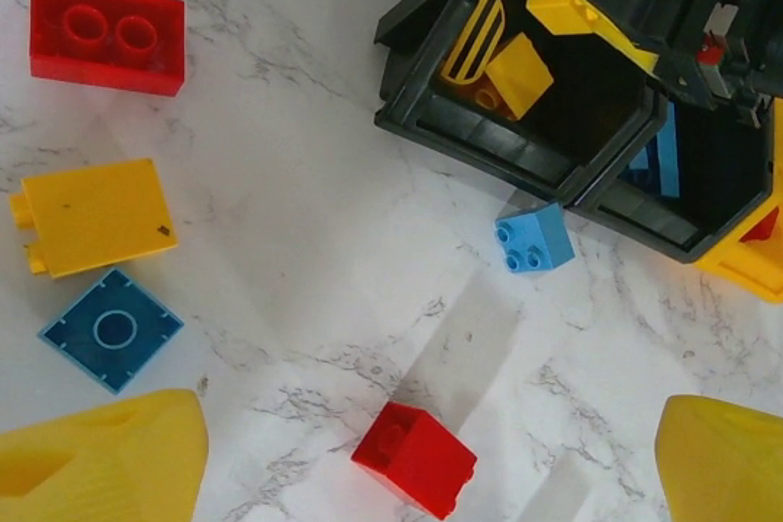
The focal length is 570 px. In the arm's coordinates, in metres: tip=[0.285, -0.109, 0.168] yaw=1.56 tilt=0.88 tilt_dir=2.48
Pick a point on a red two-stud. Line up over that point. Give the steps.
Red two-stud: at (106, 31)
Spot straight below the gripper: (196, 365)
Gap right in the picture ≈ -0.043 m
Gap up in the picture ≈ 0.117 m
Picture right, in the arm's axes = (cos(yaw), sin(yaw)) = (cos(1.56), sin(1.56)) = (0.011, 1.000)
Picture up, in the arm's axes = (-sin(yaw), cos(yaw)) = (-1.000, 0.011)
Move = gap right × picture right + gap up × picture up = -0.043 × (0.011, 1.000) + 0.117 × (-1.000, 0.011) = (-0.117, -0.042) m
New position = tip + move = (0.285, -0.109) + (-0.117, -0.042) = (0.168, -0.151) m
Length of the move = √((-0.117)² + (-0.042)²) = 0.124 m
Lined up already (within 0.02 m)? 0.124 ≥ 0.02, so no
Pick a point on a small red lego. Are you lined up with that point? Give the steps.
Small red lego: at (413, 457)
Spot straight below the gripper: (196, 365)
Gap right in the picture ≈ 0.082 m
Gap up in the picture ≈ -0.038 m
Picture right, in the arm's axes = (cos(yaw), sin(yaw)) = (cos(1.56), sin(1.56)) = (0.011, 1.000)
Picture up, in the arm's axes = (-sin(yaw), cos(yaw)) = (-1.000, 0.011)
Move = gap right × picture right + gap up × picture up = 0.082 × (0.011, 1.000) + (-0.038) × (-1.000, 0.011) = (0.039, 0.082) m
New position = tip + move = (0.285, -0.109) + (0.039, 0.082) = (0.324, -0.027) m
Length of the move = √(0.039² + 0.082²) = 0.091 m
Lined up (within 0.02 m)? 0.091 ≥ 0.02, so no
